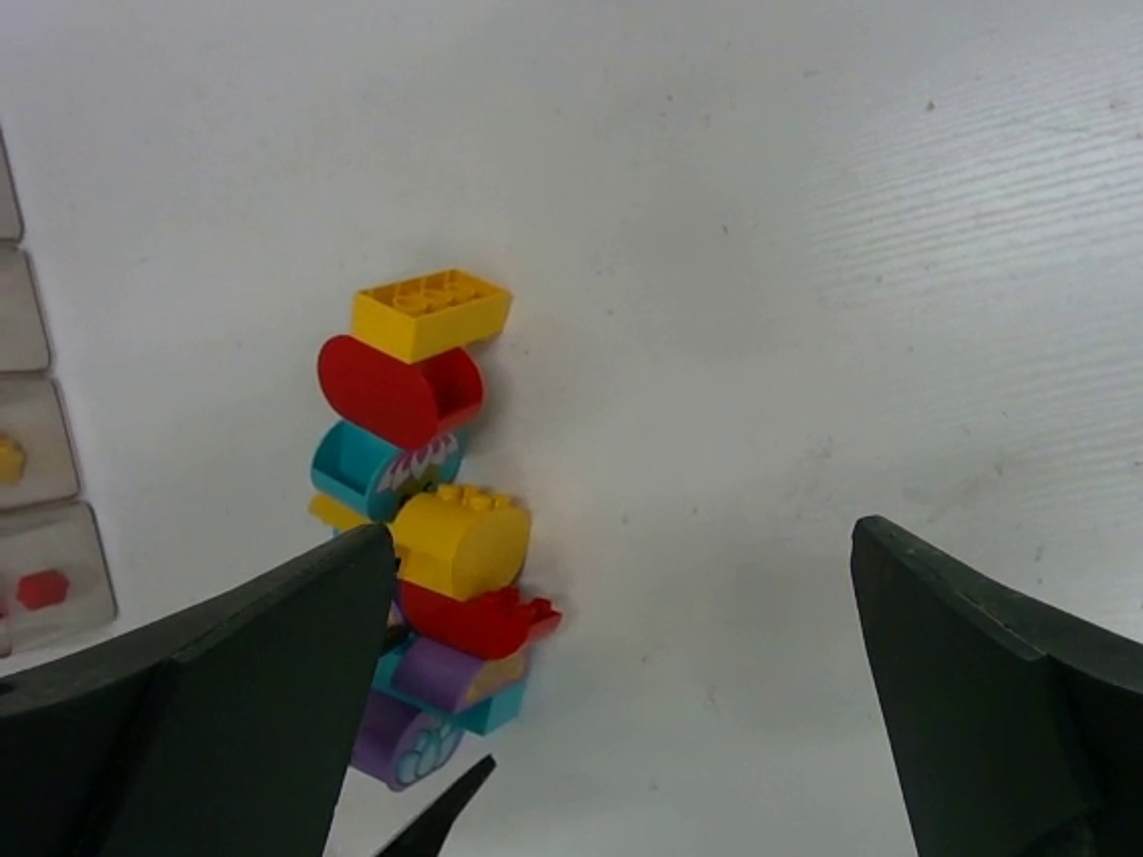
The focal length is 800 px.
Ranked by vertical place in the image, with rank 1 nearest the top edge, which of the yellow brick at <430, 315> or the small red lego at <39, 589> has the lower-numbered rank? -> The yellow brick
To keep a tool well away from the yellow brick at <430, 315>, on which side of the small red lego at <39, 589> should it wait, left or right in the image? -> Left
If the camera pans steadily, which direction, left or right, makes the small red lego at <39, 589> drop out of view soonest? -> Right
